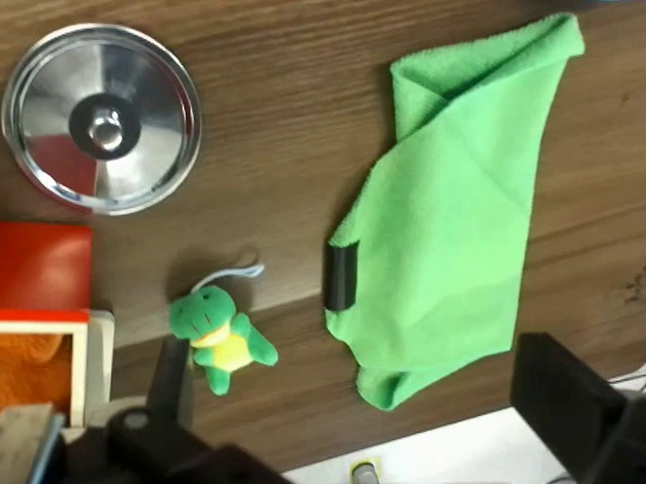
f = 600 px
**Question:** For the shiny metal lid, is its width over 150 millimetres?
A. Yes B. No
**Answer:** B

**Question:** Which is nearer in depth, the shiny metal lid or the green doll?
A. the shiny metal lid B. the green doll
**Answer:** A

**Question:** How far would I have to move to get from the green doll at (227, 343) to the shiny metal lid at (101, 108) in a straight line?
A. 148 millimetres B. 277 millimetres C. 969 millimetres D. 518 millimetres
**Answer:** A

